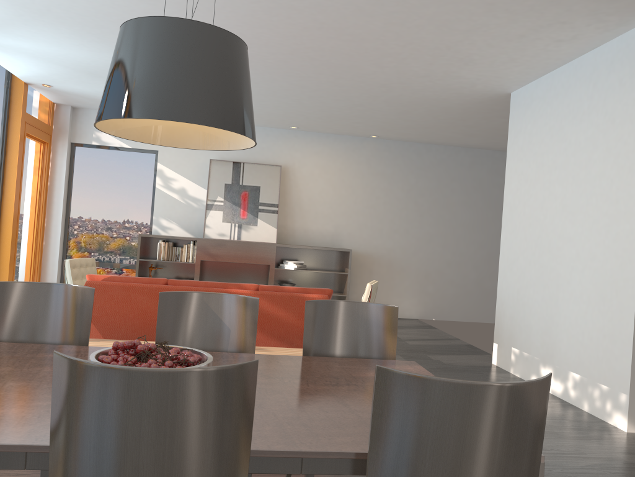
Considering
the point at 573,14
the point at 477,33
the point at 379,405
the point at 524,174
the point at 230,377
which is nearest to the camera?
the point at 230,377

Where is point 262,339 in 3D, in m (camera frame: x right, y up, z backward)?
(-0.47, -0.91, -4.71)

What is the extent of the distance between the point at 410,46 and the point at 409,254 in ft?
17.1

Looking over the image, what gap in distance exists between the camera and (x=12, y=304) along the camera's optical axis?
8.45 feet

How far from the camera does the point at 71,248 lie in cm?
912

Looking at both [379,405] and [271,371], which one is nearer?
[379,405]

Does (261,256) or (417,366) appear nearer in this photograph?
(417,366)

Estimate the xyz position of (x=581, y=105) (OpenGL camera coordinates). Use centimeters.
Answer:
(241, 117, -503)

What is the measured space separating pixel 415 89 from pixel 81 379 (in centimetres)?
596

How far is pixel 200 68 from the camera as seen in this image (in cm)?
177

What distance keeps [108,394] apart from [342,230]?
8.55 meters

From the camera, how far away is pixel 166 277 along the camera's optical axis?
9.11m

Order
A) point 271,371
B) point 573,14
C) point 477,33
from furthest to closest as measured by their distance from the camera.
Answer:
point 477,33, point 573,14, point 271,371

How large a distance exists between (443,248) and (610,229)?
5.43m

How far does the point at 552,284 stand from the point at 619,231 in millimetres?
1016

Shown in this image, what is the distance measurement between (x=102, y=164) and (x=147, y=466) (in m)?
8.78

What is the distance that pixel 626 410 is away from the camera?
164 inches

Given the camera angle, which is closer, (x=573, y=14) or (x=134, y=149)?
(x=573, y=14)

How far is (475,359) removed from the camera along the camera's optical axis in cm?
654

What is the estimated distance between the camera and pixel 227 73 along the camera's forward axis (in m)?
1.83

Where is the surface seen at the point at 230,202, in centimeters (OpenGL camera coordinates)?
(-145, 52, -915)

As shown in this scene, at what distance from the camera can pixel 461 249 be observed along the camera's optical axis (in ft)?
32.7

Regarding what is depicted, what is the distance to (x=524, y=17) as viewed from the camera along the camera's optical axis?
4359 mm
